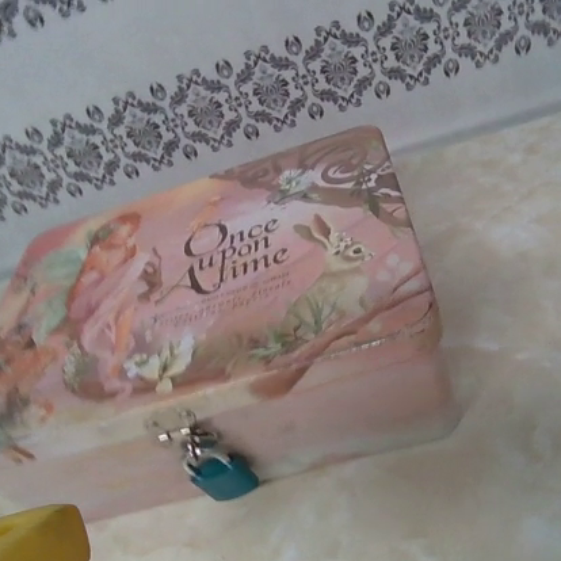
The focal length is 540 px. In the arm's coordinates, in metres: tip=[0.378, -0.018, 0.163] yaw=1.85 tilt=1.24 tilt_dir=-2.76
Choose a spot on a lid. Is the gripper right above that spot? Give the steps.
Lid: at (206, 290)
Where the gripper would land: below the picture
Gap right in the picture ≈ -0.093 m
Gap up in the picture ≈ 0.160 m
Picture right, in the arm's axes = (cos(yaw), sin(yaw)) = (cos(1.85), sin(1.85)) = (-0.276, 0.961)
Picture up, in the arm's axes = (-sin(yaw), cos(yaw)) = (-0.961, -0.276)
Move = gap right × picture right + gap up × picture up = -0.093 × (-0.276, 0.961) + 0.160 × (-0.961, -0.276) = (-0.128, -0.134) m
New position = tip + move = (0.378, -0.018) + (-0.128, -0.134) = (0.250, -0.152) m
Length of the move = √((-0.128)² + (-0.134)²) = 0.185 m
Lined up (within 0.02 m)? 0.185 ≥ 0.02, so no
